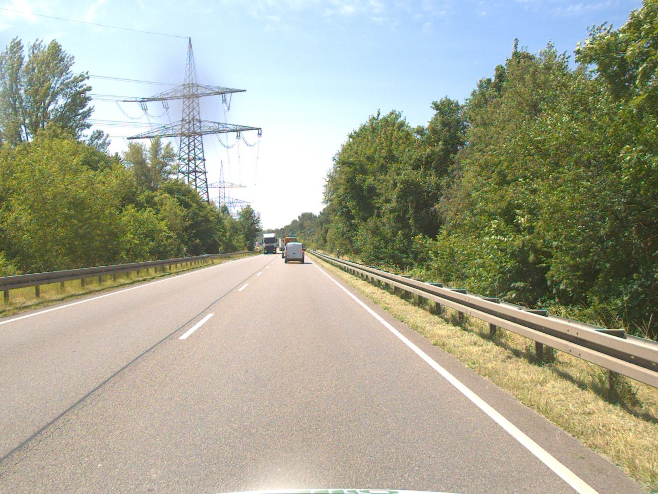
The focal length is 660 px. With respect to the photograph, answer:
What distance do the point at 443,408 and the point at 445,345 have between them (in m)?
4.09

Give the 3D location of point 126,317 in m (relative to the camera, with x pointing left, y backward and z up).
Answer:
(4.29, -13.94, -1.42)

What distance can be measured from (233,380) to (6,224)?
28.3 metres

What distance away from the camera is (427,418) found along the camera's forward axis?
6.03 m

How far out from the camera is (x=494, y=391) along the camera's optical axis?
7.15 m

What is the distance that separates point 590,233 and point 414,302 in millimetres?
4467

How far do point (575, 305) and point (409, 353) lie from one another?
29.4ft

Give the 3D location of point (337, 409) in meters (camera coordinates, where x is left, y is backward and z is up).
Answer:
(-0.07, -6.23, -1.45)

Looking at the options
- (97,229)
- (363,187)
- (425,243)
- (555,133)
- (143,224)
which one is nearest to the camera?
(555,133)

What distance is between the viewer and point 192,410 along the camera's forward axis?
6.19 meters

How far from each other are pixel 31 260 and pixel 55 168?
400 cm

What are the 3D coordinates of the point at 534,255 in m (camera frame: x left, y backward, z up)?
(-5.45, -17.82, -0.22)

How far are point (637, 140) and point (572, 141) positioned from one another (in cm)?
121

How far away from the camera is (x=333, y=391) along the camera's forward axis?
23.0 ft

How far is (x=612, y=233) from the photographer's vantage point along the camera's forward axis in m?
14.2

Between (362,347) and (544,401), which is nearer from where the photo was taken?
(544,401)

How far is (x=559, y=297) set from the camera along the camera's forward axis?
17.4m

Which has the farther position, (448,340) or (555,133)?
(555,133)

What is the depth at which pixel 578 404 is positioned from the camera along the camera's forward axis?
20.8 ft

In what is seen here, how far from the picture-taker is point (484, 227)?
2140cm

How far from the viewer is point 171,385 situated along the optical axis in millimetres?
7237

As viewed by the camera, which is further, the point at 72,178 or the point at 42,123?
the point at 42,123

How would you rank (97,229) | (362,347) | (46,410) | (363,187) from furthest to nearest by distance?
(363,187), (97,229), (362,347), (46,410)
